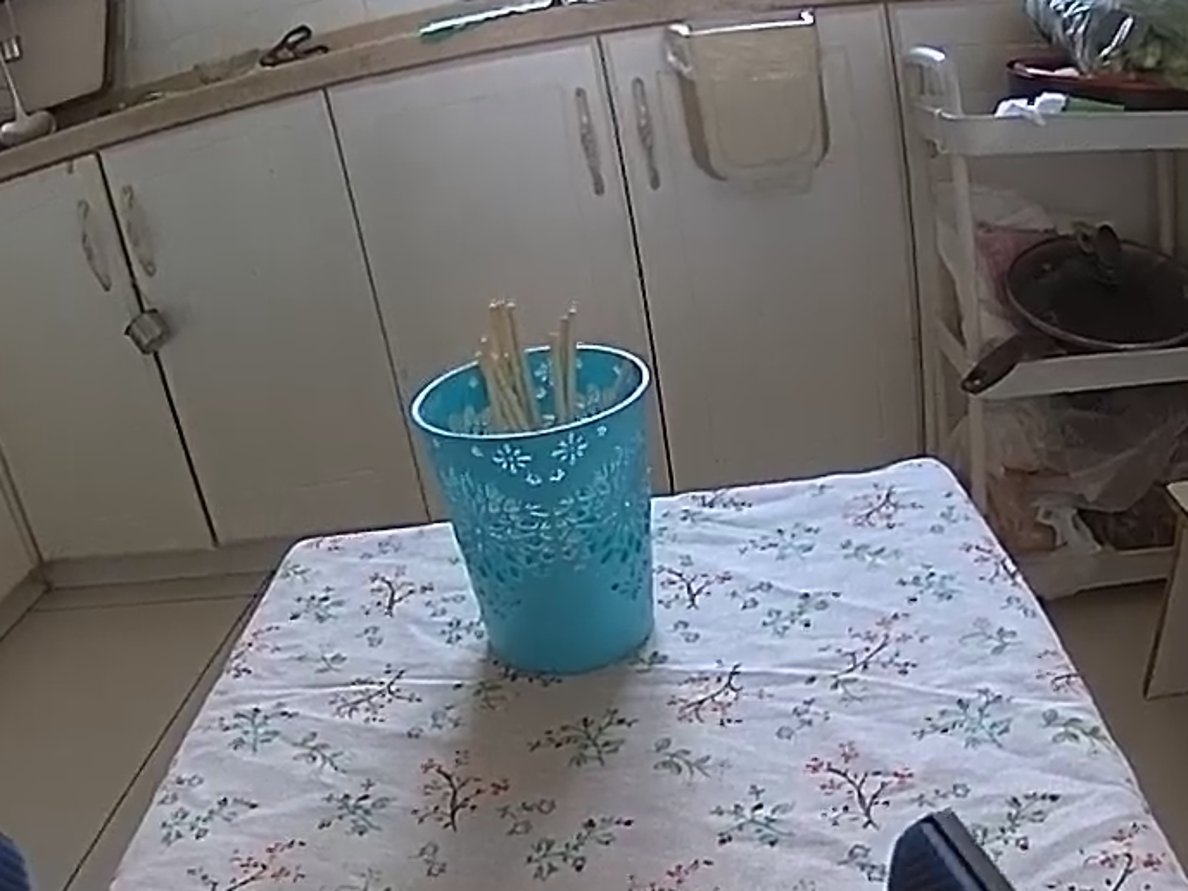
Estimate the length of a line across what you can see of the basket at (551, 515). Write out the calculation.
Real span ≈ 10.7 cm
Opposite edges: (454, 530), (650, 499)
Span in pixels = sqrt((650 - 454)^2 + (530 - 499)^2) = 198 px
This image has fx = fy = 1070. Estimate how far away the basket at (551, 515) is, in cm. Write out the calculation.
Depth = focal length * real span / span in pixels = 1070 * 10.7 / 198 = 57.8 cm
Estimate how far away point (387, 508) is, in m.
1.604
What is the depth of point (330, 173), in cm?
136.2
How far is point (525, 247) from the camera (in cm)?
136.2
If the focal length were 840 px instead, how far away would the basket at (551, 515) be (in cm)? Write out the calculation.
Depth = focal length * real span / span in pixels = 840 * 10.7 / 198 = 45.4 cm
